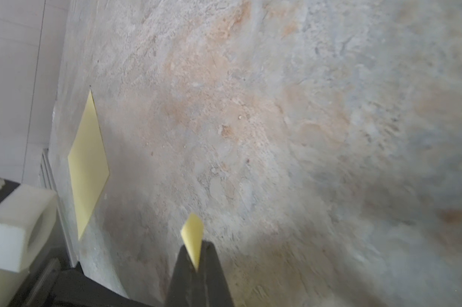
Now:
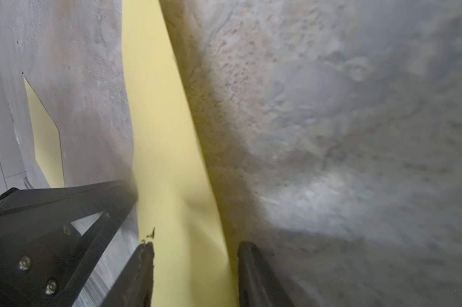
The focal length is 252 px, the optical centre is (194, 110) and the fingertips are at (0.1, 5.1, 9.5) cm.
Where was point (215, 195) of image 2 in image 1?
out of view
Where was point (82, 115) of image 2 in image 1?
[146, 201]
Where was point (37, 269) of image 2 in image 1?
out of view
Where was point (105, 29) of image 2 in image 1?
[215, 187]
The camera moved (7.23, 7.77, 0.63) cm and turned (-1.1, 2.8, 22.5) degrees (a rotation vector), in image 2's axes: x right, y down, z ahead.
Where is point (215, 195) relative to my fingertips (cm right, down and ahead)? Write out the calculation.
Match in image 1: out of view, so can't triangulate
Depth ≈ 10.5 cm
Right of the camera ≈ 0.8 cm
Down from the camera ≈ 3.3 cm
From the fingertips = (right, down, depth) − fingertips = (0.8, 3.3, 10.5) − (0.1, 5.1, 9.5) = (0.7, -1.8, 1.0) cm
If I closed now, would that point be between the fingertips? no
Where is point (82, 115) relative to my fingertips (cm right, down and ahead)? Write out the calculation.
Match in image 1: (146, 201)
Lens distortion: small
Corrected for the turn = (146, 201) rotated by (1.1, -2.8, -22.5) degrees = (172, 210)
Disparity in y = 210 − 115 = 95 px
Pixels from centre = 210 − 110 = 100 px
Depth = (focal length × move down − pixels from centre × move ahead) ÷ disparity = (252 × 7.77 − 100 × 0.63) ÷ 95 = (1958.04 − 63) ÷ 95 = 1895.04 ÷ 95 = 19.9 cm
Right of the camera = (x − centre x) × depth ÷ focal length = (82 − 194) × 19.9 ÷ 252 = -8.8 cm
Down from the camera = (y − centre y) × depth ÷ focal length = (115 − 110) × 19.9 ÷ 252 = 0.4 cm
From the fingertips = (right, down, depth) − fingertips = (-8.8, 0.4, 19.9) − (0.1, 5.1, 9.5) = (-8.9, -4.7, 10.4) cm
If I closed now, would that point be between the fingertips? no
